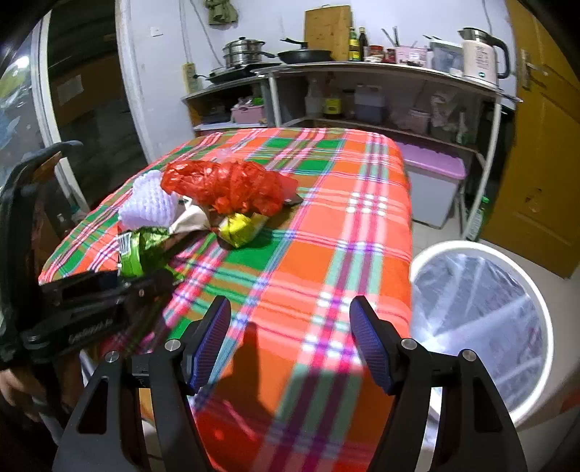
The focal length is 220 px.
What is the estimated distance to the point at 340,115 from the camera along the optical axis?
1.108m

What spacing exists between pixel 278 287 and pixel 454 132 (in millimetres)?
1160

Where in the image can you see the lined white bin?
(482,327)

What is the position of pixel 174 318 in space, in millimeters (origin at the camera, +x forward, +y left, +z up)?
(156, 92, -60)

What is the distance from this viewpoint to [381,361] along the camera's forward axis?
7.0cm

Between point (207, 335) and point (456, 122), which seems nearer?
point (207, 335)

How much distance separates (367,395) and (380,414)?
1.6 cm

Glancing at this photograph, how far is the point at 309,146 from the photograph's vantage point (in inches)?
16.20

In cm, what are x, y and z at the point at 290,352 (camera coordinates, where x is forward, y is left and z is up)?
(13.3, -0.1, -7.0)

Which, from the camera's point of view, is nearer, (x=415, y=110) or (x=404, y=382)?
(x=404, y=382)

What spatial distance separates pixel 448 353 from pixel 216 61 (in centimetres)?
201.8

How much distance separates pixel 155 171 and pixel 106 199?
0.834 ft

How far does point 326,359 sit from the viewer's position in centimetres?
12.6

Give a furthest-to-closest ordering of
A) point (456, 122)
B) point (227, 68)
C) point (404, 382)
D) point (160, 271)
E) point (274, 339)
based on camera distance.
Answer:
1. point (227, 68)
2. point (456, 122)
3. point (160, 271)
4. point (274, 339)
5. point (404, 382)

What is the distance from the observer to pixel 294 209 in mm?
249

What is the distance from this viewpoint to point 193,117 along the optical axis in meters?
1.279

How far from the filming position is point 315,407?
104 millimetres

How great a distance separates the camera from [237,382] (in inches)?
4.65
